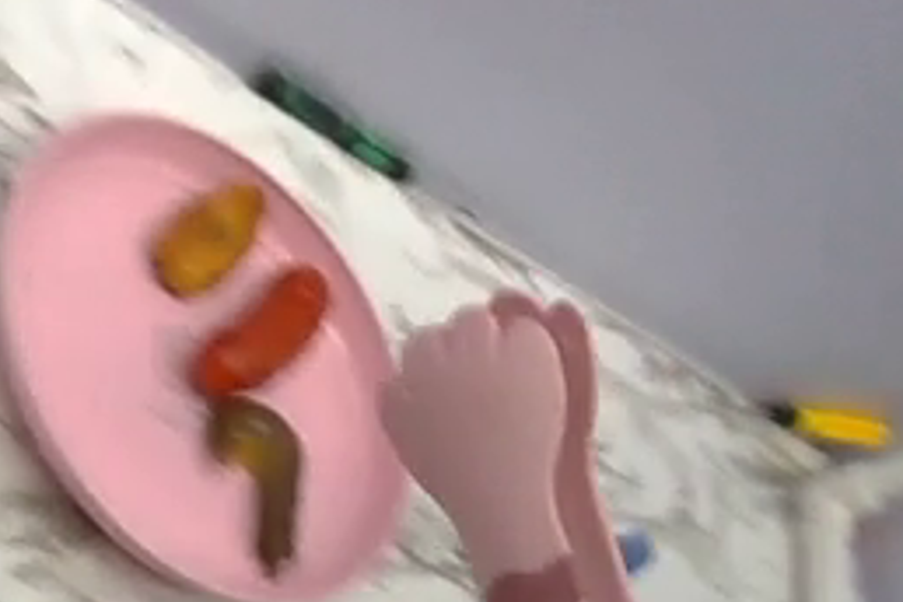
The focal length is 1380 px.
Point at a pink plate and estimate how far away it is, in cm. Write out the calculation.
Pixel: (96, 334)
Endpoints: (39, 151), (358, 576)
Size in pixels = sqrt((358 - 39)**2 + (576 - 151)**2) = 531 px
Physical size ~ 19.8 cm
Distance = focal length * physical size / size in pixels = 1380 * 19.8 / 531 = 51.5 cm
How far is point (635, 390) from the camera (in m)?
0.798
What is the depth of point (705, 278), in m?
0.800
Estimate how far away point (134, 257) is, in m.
0.530
